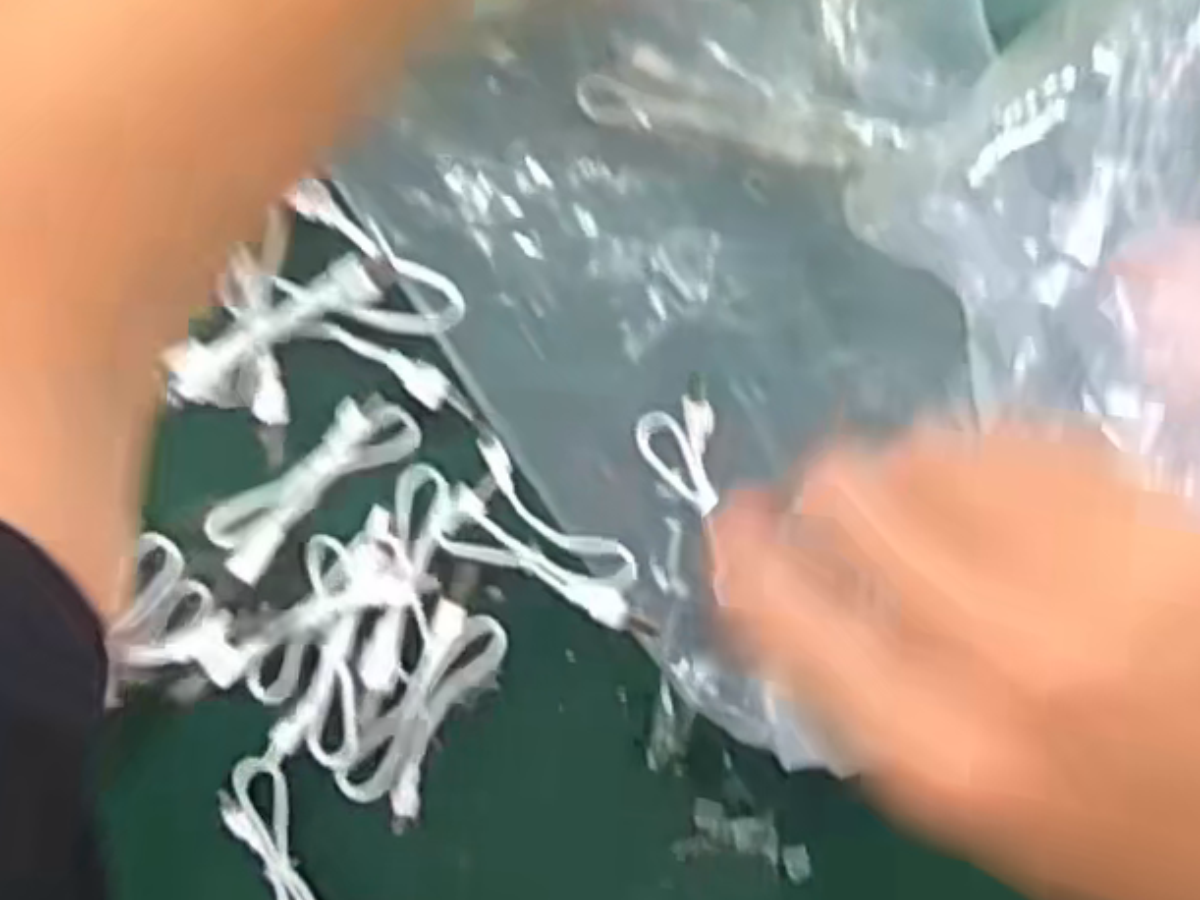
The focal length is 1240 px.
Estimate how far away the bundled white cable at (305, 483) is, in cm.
35.5
